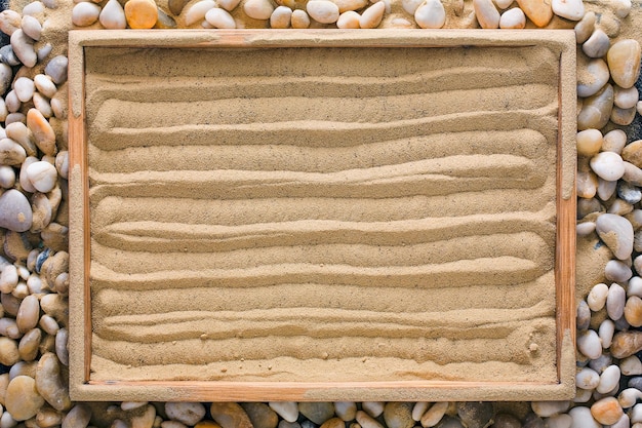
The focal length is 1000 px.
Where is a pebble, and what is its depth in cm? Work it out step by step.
Pixel: (596, 109)
Endpoints: (582, 129), (612, 86)
Span in the image = √((612 - 582)² + (129 - 86)²) = 52 px
Physical span ≈ 4.5 cm
Distance from the camera = focal length × physical span / span in the image = 1000 × 4.5 / 52 = 86.5 cm
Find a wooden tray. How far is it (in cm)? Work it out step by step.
Pixel: (323, 215)
Endpoints: (73, 215), (573, 215)
Span in the image = 573 - 73 = 500 px
Physical span ≈ 42.2 cm
Distance from the camera = focal length × physical span / span in the image = 1000 × 42.2 / 500 = 84.4 cm
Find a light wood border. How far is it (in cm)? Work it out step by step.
Pixel: (344, 387)
Endpoints: (73, 223), (573, 223)
Span in the image = 573 - 73 = 500 px
Physical span ≈ 41.6 cm
Distance from the camera = focal length × physical span / span in the image = 1000 × 41.6 / 500 = 83.2 cm
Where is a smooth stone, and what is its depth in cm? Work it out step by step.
Pixel: (615, 234)
Endpoints: (603, 215), (630, 256)
Span in the image = √((630 - 603)² + (256 - 215)²) = 49 px
Physical span ≈ 4.1 cm
Distance from the camera = focal length × physical span / span in the image = 1000 × 4.1 / 49 = 83.7 cm
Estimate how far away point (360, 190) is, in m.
0.84
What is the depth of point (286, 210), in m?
0.84
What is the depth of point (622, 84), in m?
0.84
